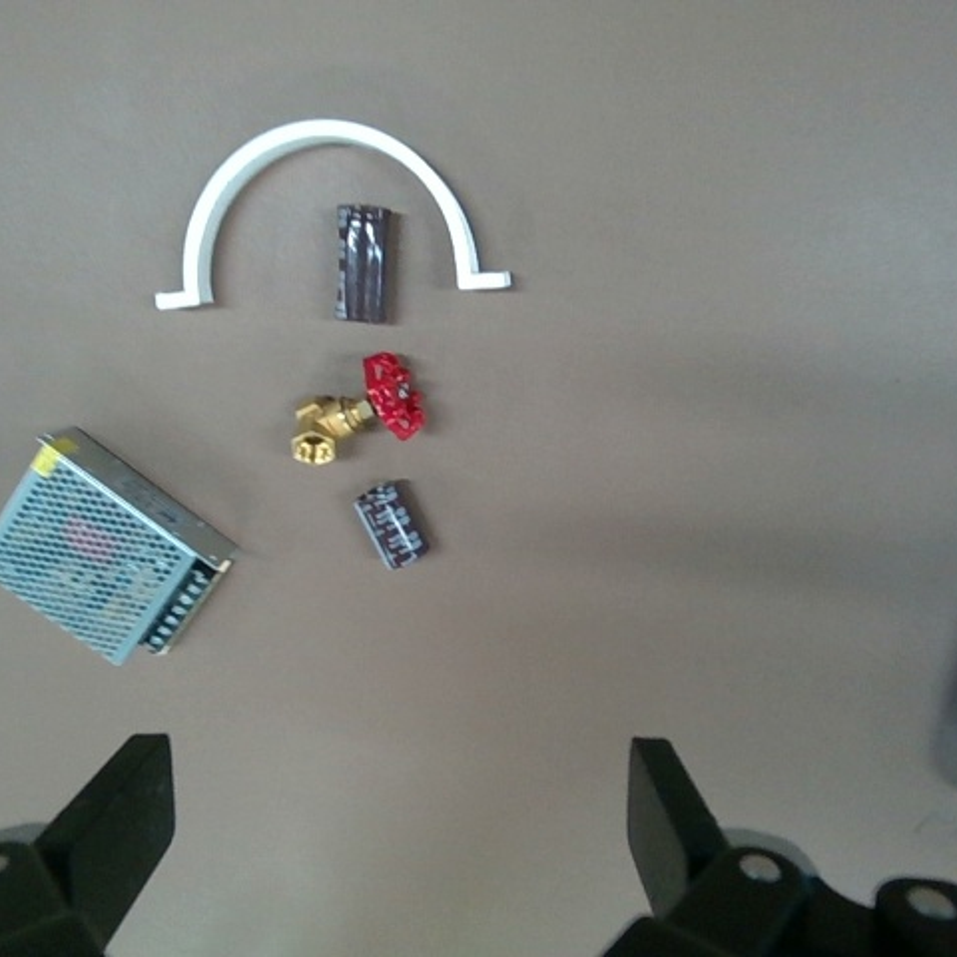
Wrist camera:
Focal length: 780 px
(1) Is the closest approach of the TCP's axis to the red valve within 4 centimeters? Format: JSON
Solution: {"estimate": false}
